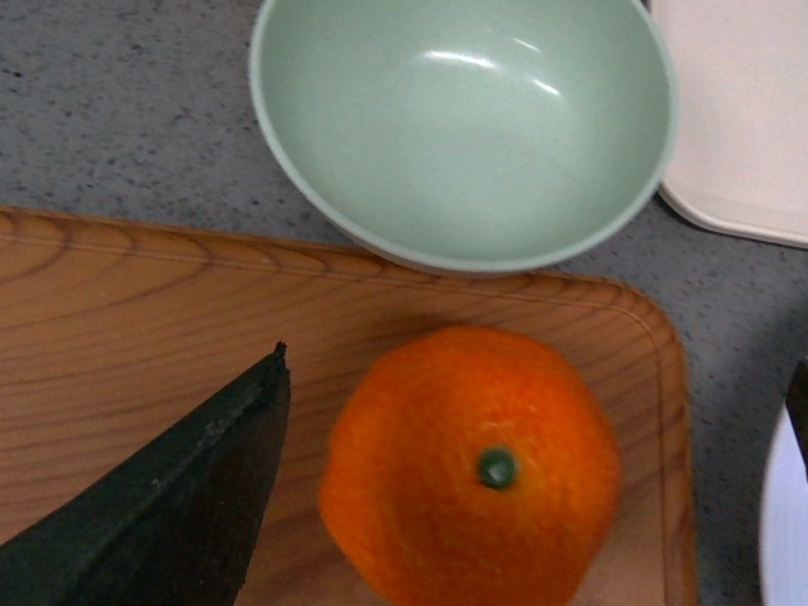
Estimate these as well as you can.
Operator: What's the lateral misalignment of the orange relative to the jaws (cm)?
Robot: left: 1.2
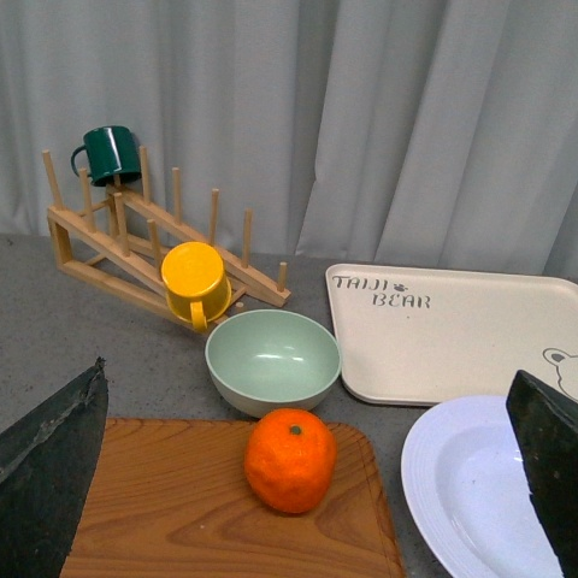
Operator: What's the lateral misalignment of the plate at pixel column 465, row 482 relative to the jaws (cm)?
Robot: right: 17.2
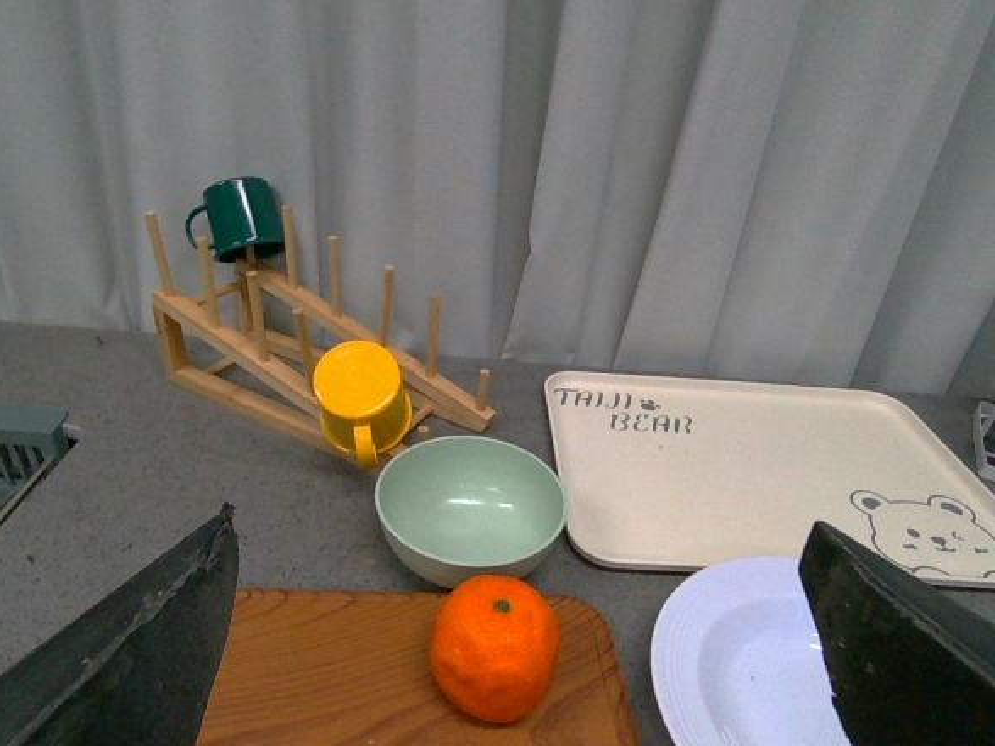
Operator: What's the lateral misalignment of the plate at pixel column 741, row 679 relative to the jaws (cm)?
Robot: right: 17.2
